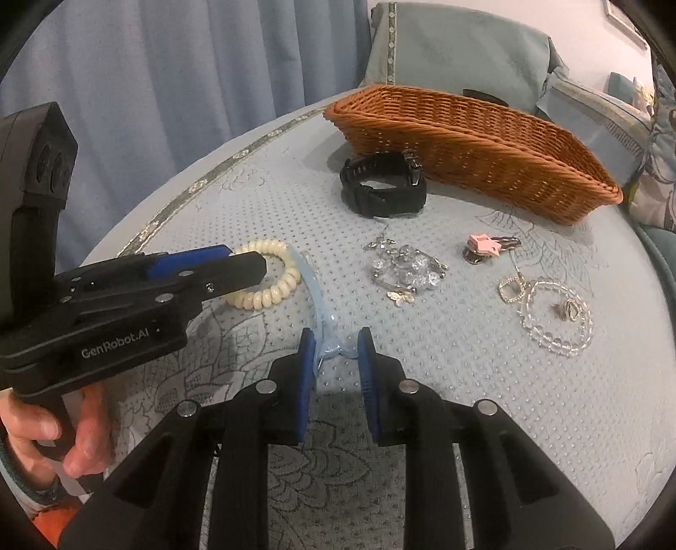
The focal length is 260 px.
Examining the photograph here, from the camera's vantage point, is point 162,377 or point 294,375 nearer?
point 294,375

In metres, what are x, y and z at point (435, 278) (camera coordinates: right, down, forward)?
(0.056, 0.002, 0.141)

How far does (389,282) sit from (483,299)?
5.7 cm

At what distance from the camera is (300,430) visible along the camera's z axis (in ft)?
0.215

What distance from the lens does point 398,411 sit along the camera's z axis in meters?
0.069

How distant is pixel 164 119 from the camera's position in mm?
352

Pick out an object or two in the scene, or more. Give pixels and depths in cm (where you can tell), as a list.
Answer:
- pale blue clear hair clip (315, 292)
- crystal charm bracelet (402, 269)
- black watch (385, 186)
- clear bead bracelet (554, 313)
- pink clip (484, 246): 14.4 cm

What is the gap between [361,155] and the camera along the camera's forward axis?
0.767ft

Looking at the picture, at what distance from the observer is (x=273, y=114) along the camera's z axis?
600 millimetres

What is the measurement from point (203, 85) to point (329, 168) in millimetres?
406

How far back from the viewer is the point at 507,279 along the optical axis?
0.140 metres

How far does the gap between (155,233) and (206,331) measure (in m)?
0.154

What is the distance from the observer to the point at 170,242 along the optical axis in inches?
7.87

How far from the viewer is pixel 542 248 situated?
6.10 inches

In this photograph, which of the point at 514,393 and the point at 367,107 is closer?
the point at 514,393

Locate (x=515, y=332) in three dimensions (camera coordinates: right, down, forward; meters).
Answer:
(0.098, 0.032, 0.116)

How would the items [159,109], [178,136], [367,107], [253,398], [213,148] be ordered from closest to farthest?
[253,398] < [367,107] < [159,109] < [178,136] < [213,148]

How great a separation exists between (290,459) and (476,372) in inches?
3.76
